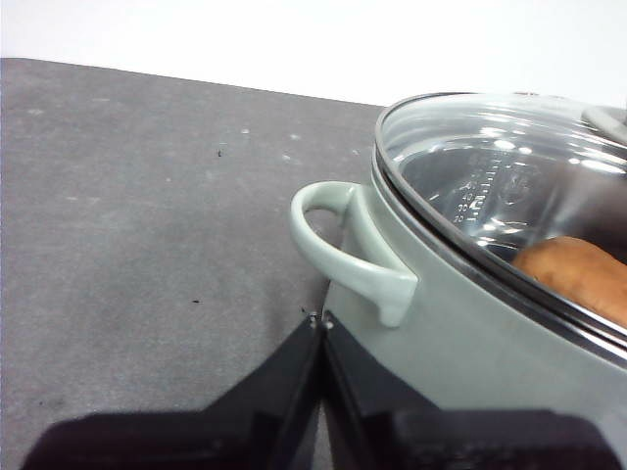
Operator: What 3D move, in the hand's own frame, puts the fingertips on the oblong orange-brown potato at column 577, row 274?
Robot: Right 143 mm, then down 36 mm, then forward 111 mm.
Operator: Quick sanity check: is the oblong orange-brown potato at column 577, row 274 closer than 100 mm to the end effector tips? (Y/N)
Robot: N.
